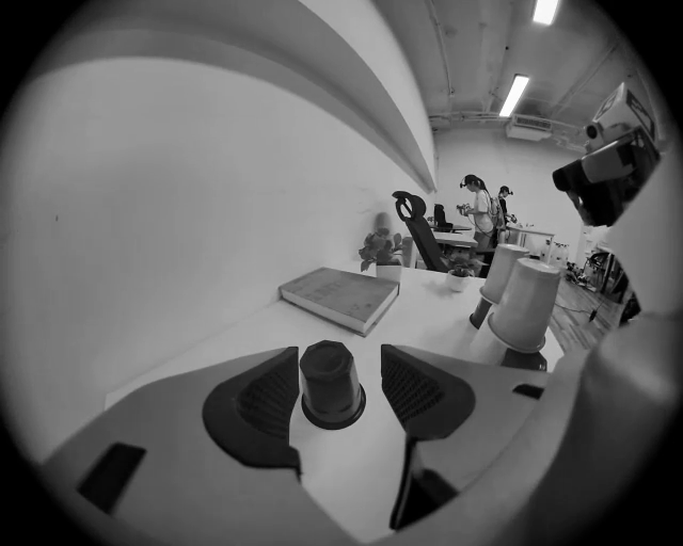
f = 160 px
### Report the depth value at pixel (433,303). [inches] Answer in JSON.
{"estimate_in": 13.0}

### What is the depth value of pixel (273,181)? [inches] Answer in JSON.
{"estimate_in": 13.1}

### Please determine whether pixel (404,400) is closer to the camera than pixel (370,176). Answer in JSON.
{"estimate": true}

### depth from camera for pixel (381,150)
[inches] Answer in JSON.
{"estimate_in": 31.9}

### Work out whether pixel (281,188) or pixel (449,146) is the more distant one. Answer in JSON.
{"estimate": "pixel (449,146)"}

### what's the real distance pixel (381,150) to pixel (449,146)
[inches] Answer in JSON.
{"estimate_in": 163.5}

